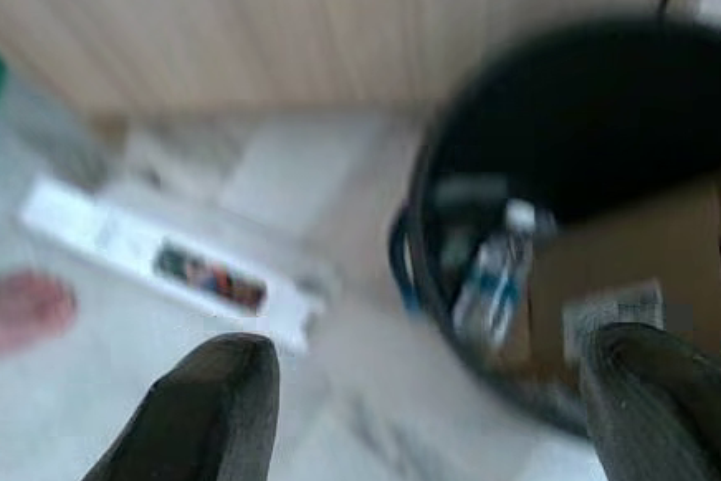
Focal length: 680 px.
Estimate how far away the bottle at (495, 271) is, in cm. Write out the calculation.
True span ≈ 5.3 cm
Endpoints: (473, 262), (525, 284)
Span in the image = √((525 - 473)² + (284 - 262)²) = 56 px
Depth = focal length · true span / span in the image = 680 · 5.3 / 56 = 64.4 cm
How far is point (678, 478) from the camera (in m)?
0.07
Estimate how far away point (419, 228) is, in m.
0.42
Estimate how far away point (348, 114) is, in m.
0.78
